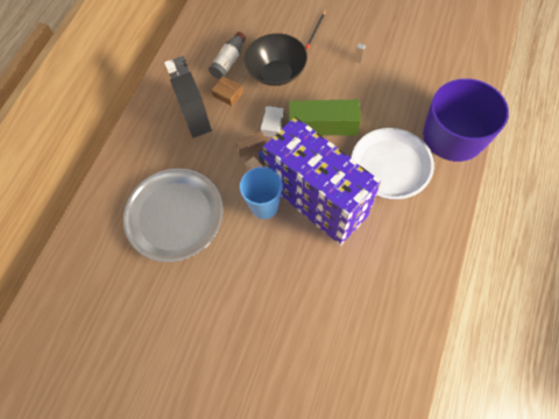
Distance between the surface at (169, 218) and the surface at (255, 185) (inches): 8.5
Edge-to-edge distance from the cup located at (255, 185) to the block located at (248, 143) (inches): 4.2
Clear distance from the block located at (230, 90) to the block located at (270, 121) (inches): 3.5
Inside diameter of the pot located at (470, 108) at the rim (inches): 5.9
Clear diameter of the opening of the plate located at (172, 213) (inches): 8.7
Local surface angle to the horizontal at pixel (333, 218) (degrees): 90
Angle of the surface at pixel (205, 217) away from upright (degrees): 88
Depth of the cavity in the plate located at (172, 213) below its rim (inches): 0.6
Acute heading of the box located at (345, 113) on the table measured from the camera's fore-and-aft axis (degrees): 85
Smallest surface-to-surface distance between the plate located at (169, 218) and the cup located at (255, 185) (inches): 2.4
